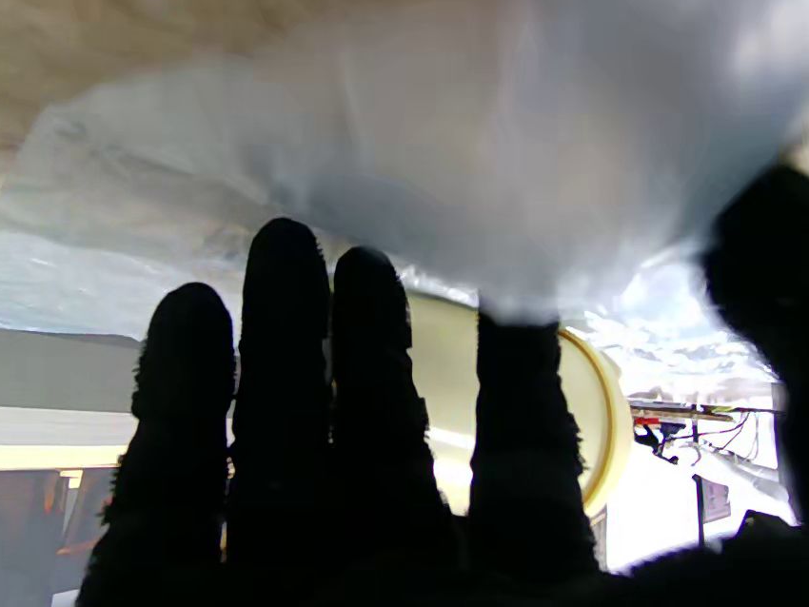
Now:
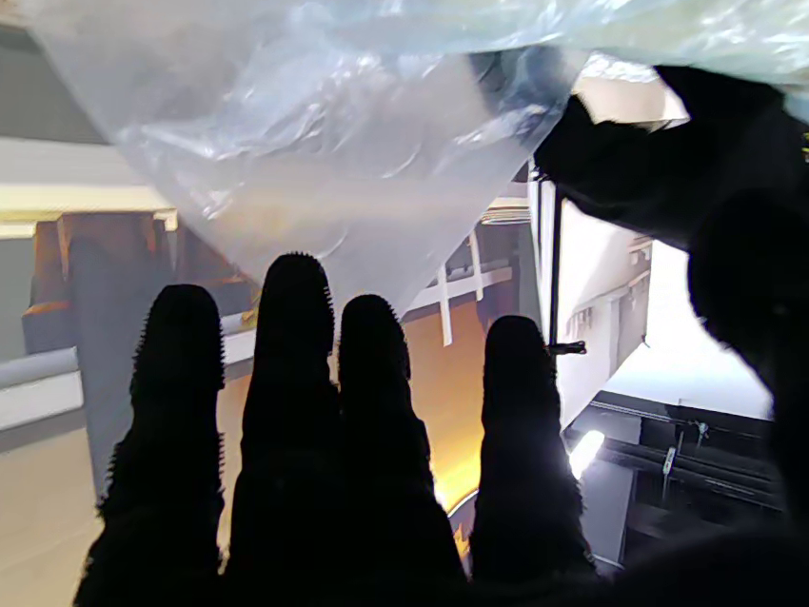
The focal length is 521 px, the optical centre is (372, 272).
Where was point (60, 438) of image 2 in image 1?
out of view
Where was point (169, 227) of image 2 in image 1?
[72, 485]
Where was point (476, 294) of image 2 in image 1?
hidden
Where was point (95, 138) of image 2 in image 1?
[25, 401]
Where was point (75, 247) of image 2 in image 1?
out of view
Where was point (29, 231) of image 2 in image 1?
out of view
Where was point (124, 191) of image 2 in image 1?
[37, 451]
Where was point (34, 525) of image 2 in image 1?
out of view
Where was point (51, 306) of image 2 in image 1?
out of view
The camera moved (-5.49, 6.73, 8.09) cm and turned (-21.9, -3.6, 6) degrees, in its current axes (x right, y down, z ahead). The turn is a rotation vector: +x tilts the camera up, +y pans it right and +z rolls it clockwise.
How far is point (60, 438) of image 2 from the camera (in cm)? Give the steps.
In image 1: out of view, so can't triangulate
Depth by eye: about 38.3 cm
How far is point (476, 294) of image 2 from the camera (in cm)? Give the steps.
In image 1: hidden, so can't triangulate
Depth by eye: about 93.5 cm
